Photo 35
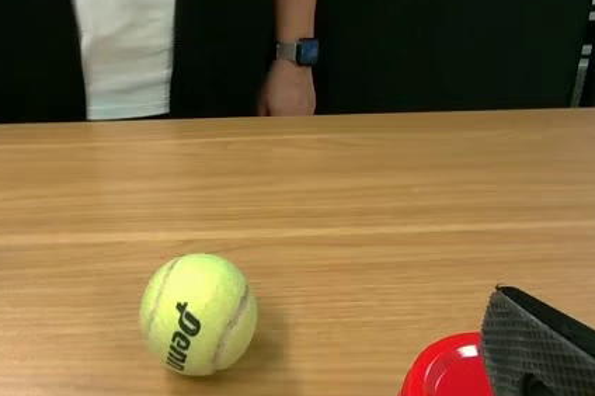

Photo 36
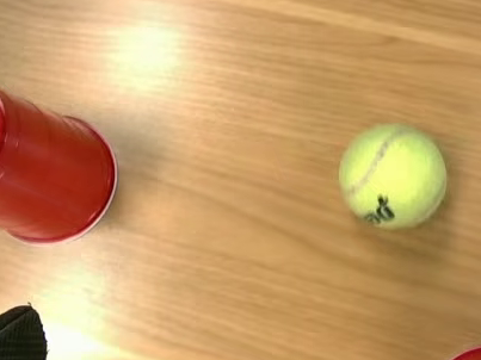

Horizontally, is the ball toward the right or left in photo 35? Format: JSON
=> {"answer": "left"}
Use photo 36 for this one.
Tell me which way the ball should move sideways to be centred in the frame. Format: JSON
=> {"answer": "left"}
